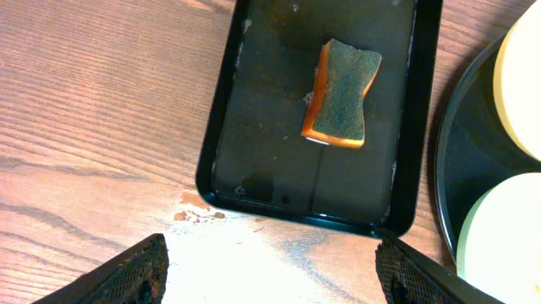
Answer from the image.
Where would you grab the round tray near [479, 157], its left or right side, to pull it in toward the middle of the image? Left.
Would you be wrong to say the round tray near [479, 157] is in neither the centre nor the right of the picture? Yes.
